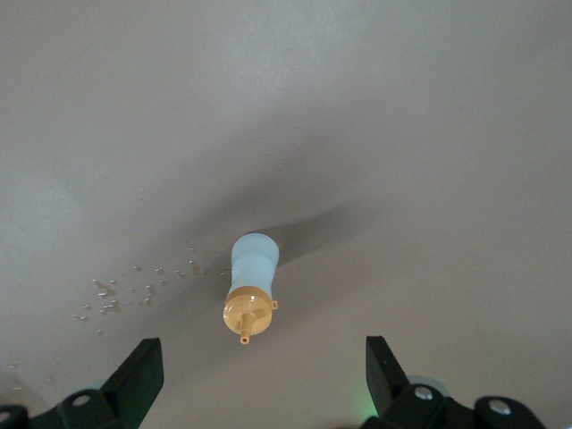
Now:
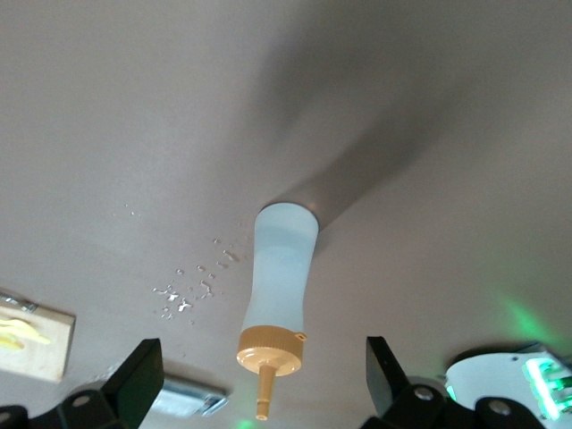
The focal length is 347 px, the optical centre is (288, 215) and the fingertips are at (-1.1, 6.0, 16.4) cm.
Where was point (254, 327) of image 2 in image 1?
[242, 287]
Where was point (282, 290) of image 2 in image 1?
[260, 275]
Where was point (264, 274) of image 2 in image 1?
[245, 265]
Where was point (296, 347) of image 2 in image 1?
[271, 308]
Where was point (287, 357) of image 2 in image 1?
[266, 310]
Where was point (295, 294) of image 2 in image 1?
[267, 280]
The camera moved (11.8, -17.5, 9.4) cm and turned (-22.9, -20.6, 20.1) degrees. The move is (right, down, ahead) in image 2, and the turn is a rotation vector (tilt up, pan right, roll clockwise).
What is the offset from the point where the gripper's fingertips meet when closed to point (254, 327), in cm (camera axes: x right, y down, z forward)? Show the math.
Match in image 1: (242, 287)
Lens distortion: small
Corrected for the turn = (242, 287) rotated by (22.9, 20.6, -20.1) degrees = (371, 137)
Disparity in y = 137 - 327 = -190 px
Pixels from centre = 137 - 215 = -78 px
Depth = (focal length * move down - pixels from centre * move ahead) / disparity = (347 * (-17.5) - (-78) * 9.4) / (-190) = (-6072.5 - (-733.2)) / (-190) = -5339.3 / (-190) = 28.1 cm
Right of the camera = (x - centre x) * depth / focal length = (254 - 288) * 28.1 / 347 = -2.8 cm
Down from the camera = (y - centre y) * depth / focal length = (327 - 215) * 28.1 / 347 = 9.1 cm
From the fingertips = (right, down, depth) - fingertips = (-2.8, 9.1, 28.1) - (-1.1, 6.0, 16.4) = (-1.7, 3.1, 11.7) cm
Is that point where the fingertips would close? no
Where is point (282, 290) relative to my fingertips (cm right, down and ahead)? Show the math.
Match in image 1: (260, 275)
Lens distortion: small
Corrected for the turn = (260, 275) rotated by (22.9, 20.6, -20.1) degrees = (385, 118)
Disparity in y = 118 - 290 = -172 px
Pixels from centre = 118 - 215 = -97 px
Depth = (focal length * move down - pixels from centre * move ahead) / disparity = (347 * (-17.5) - (-97) * 9.4) / (-172) = (-6072.5 - (-911.8)) / (-172) = -5160.7 / (-172) = 30.0 cm
Right of the camera = (x - centre x) * depth / focal length = (282 - 288) * 30.0 / 347 = -0.5 cm
Down from the camera = (y - centre y) * depth / focal length = (290 - 215) * 30.0 / 347 = 6.5 cm
From the fingertips = (right, down, depth) - fingertips = (-0.5, 6.5, 30.0) - (-1.1, 6.0, 16.4) = (0.6, 0.5, 13.6) cm
Is that point where the fingertips would close? no
